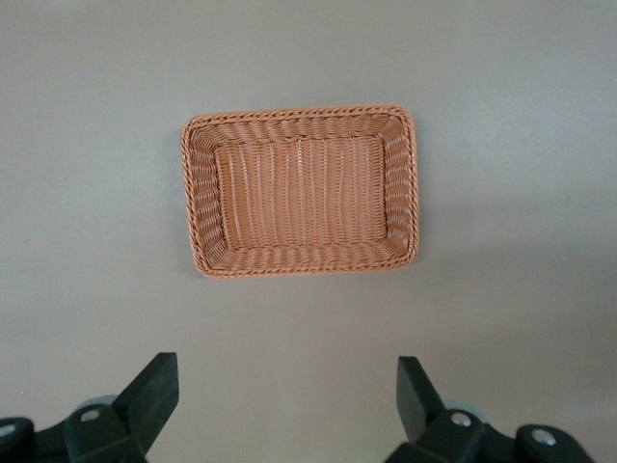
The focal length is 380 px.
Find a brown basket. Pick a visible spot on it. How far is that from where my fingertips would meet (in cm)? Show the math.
Where the fingertips would meet: pixel (288, 377), depth: about 16.4 cm
Brown basket: pixel (296, 190), depth: about 61.4 cm
Ahead = object depth - fingertip depth = 61.4 - 16.4 = 45.0 cm
Right of the fingertips: about -1.4 cm
Down from the fingertips: about -13.6 cm
Total distance = sqrt(ahead^2 + right^2 + down^2) = sqrt(45.0^2 + (-1.4)^2 + (-13.6)^2) = 47.0 cm
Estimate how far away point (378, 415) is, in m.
0.676
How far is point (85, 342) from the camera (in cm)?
65.7
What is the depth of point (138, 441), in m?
0.118
